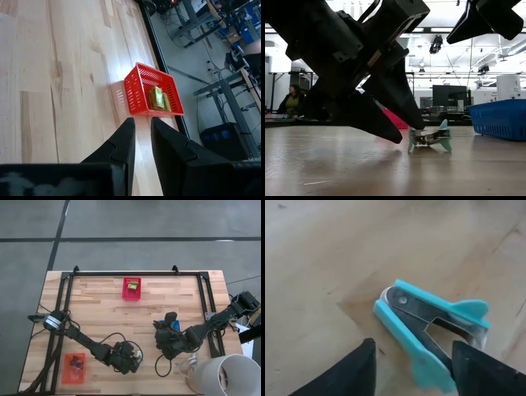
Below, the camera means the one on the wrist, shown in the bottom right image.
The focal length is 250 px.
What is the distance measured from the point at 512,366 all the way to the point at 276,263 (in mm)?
147

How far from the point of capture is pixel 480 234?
0.180 meters

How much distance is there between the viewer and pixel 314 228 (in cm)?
12.4

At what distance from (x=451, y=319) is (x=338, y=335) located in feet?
0.179

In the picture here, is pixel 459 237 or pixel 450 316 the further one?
pixel 459 237

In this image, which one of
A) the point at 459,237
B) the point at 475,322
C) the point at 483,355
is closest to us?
the point at 483,355

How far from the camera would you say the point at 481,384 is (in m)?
0.077

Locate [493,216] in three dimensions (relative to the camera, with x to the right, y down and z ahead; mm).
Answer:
(77, -64, 195)

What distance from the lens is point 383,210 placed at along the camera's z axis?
0.483 ft

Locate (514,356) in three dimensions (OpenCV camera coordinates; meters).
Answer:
(0.076, 0.037, 0.156)

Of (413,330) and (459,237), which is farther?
(459,237)

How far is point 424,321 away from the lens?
0.114m

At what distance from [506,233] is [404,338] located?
0.140 meters

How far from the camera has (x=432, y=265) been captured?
15.0 cm

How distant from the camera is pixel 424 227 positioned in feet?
0.514

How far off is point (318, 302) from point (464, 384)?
0.236 feet

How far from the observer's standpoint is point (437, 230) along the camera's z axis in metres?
0.162

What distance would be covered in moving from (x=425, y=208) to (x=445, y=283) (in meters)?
0.052

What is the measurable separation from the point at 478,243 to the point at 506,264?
0.089 ft

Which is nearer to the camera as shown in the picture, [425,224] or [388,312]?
[388,312]

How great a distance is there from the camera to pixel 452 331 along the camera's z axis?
0.126 m

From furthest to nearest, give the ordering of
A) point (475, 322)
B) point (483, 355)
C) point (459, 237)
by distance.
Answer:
point (459, 237) > point (475, 322) > point (483, 355)

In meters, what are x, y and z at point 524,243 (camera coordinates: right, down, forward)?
(0.106, -0.044, 0.202)
